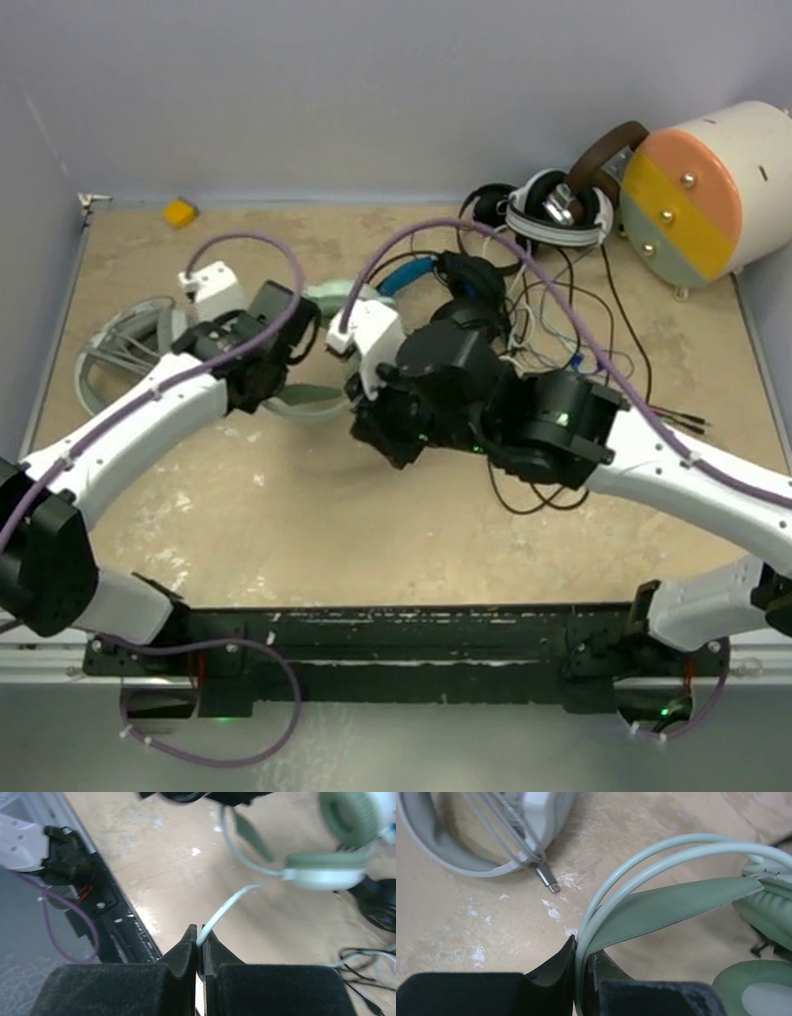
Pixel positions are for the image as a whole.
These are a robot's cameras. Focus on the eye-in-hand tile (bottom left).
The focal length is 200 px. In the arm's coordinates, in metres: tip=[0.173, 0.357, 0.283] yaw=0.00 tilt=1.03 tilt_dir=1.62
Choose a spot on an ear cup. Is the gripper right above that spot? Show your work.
Ear cup: at (354, 818)
Spot straight below the gripper: (213, 931)
Error right in the picture ≈ 0.184 m
Error up in the picture ≈ 0.138 m
Picture right, in the arm's axes = (cos(yaw), sin(yaw)) = (cos(0.00), sin(0.00)) = (1.000, 0.000)
Picture up, in the arm's axes = (-sin(yaw), cos(yaw)) = (0.000, 1.000)
Move = error right × picture right + error up × picture up = 0.184 × (1.000, 0.000) + 0.138 × (0.000, 1.000) = (0.184, 0.138) m
Goal = tip + move = (0.173, 0.357) + (0.184, 0.138) = (0.357, 0.495) m
Length of the move = √(0.184² + 0.138²) = 0.230 m
Lined up (within 0.02 m)? 0.230 ≥ 0.02, so no
